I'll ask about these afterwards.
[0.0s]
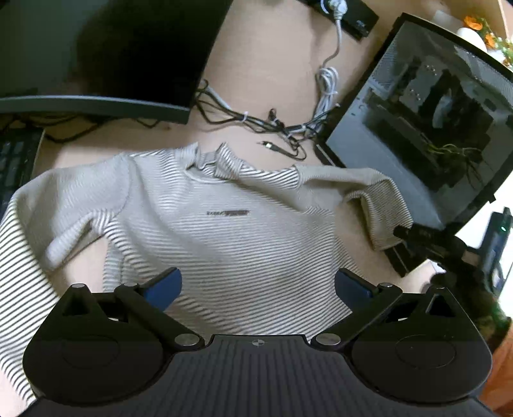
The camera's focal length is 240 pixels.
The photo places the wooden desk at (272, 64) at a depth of 39.6 centimeters.
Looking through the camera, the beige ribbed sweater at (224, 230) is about 26.2 centimeters away.
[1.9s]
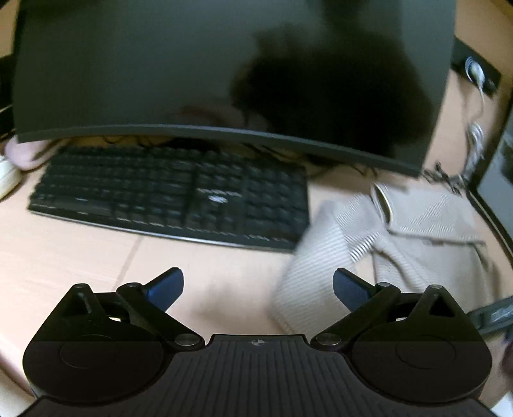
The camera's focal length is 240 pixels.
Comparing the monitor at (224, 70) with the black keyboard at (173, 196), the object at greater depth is the black keyboard.
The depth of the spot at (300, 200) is 32.5 centimeters.
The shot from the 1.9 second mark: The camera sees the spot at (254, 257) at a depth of 29.6 centimeters.
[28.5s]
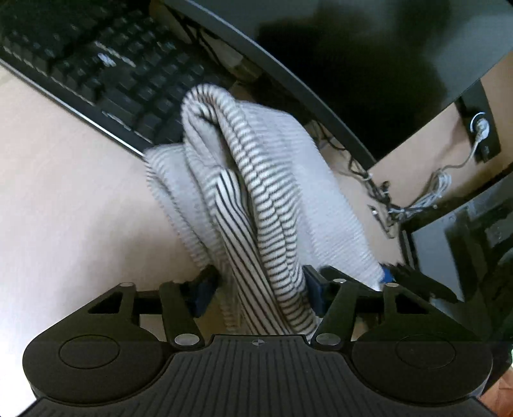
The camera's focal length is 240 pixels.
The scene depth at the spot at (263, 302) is 12.2 centimeters.
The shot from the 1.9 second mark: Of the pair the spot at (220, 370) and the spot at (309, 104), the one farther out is the spot at (309, 104).
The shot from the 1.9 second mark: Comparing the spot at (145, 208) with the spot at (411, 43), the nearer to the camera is the spot at (411, 43).
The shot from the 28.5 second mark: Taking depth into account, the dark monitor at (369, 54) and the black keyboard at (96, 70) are 21.7 centimeters apart.
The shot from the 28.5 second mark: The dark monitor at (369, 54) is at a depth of 15.7 centimeters.
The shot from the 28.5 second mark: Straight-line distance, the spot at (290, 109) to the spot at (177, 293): 33.4 centimeters.
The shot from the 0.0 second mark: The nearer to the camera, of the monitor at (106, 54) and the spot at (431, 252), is the monitor at (106, 54).
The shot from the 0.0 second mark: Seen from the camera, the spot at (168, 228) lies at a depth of 24.1 centimeters.
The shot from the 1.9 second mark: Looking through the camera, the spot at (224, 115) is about 26.1 centimeters away.
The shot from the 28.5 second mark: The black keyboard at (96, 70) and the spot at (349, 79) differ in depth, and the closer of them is the black keyboard at (96, 70).
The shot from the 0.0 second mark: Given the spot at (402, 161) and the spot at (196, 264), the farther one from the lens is the spot at (402, 161).
